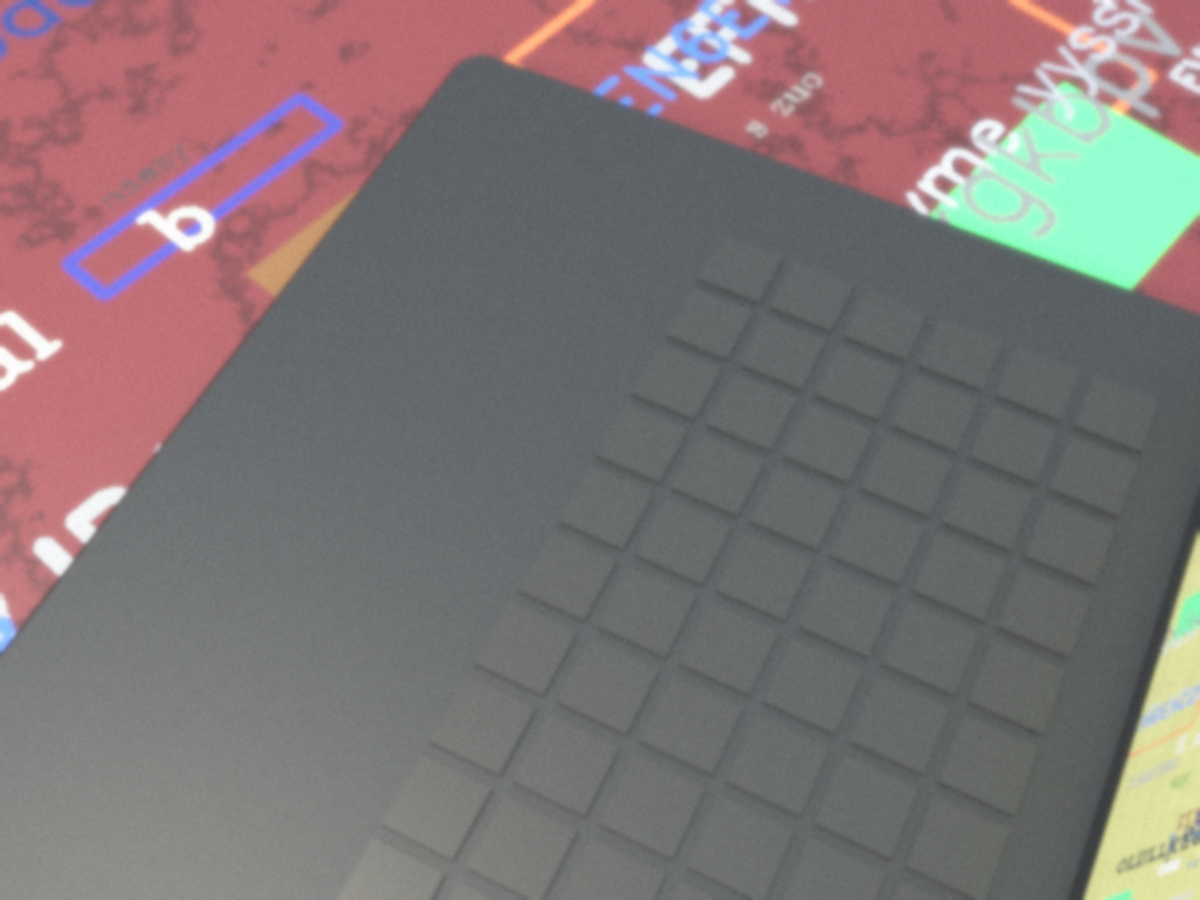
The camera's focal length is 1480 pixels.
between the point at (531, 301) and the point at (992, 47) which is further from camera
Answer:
The point at (992, 47)
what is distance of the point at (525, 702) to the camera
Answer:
Approx. 0.303 m
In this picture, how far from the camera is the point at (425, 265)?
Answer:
Approx. 0.364 m
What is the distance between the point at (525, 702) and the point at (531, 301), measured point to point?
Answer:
Approx. 0.104 m
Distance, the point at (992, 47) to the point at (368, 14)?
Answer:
Approx. 0.181 m
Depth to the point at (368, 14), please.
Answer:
Approx. 0.428 m
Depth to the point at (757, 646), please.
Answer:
Approx. 0.310 m
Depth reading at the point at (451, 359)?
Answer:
Approx. 0.349 m
